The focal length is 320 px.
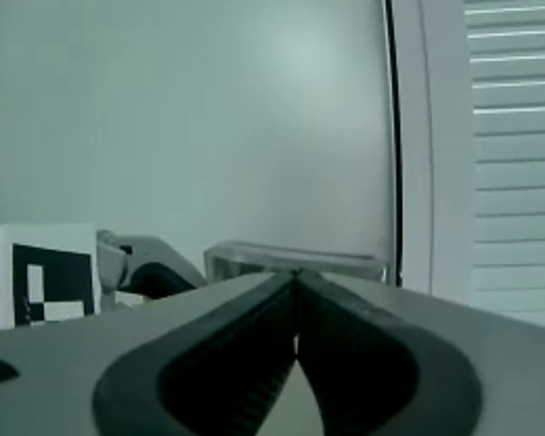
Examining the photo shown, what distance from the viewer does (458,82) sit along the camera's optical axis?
0.192 meters

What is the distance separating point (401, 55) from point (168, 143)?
27.1cm

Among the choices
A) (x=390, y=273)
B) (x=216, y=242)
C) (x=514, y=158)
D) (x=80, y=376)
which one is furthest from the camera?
(x=216, y=242)

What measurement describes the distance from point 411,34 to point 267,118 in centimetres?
15.5

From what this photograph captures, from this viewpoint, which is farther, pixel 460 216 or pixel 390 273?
pixel 390 273

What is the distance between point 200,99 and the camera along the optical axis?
32.1 cm

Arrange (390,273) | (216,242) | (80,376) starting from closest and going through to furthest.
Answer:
1. (80,376)
2. (390,273)
3. (216,242)

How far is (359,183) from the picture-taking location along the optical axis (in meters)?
0.279

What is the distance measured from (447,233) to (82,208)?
486mm

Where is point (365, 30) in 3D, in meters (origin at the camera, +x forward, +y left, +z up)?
(0.231, -0.081, 0.158)

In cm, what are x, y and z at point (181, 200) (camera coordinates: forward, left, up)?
(37.1, 10.6, 1.8)

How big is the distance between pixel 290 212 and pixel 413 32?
0.653 ft

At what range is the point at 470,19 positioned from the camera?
0.601ft

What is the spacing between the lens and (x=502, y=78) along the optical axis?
19.2 cm

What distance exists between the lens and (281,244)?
1.085 feet

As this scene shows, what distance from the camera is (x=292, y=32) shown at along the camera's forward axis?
10.14 inches

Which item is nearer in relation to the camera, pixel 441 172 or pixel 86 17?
pixel 441 172

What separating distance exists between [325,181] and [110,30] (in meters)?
0.350

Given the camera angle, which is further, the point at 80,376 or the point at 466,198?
the point at 466,198

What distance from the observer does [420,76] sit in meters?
0.202

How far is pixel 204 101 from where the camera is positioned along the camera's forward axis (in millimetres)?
320

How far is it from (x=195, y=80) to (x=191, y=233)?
0.574ft

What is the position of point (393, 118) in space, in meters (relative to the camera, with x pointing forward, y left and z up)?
(0.241, -0.100, 0.079)
